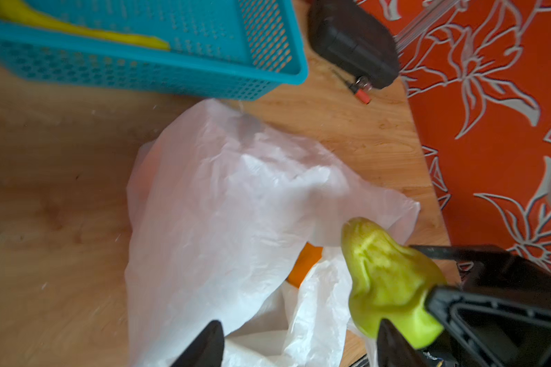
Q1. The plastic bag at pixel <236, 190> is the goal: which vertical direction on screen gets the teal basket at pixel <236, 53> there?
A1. down

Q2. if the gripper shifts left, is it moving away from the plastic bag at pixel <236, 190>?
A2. Nope

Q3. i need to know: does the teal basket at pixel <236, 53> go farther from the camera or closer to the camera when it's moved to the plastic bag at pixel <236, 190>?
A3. closer

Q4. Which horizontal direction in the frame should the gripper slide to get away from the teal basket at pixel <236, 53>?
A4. right

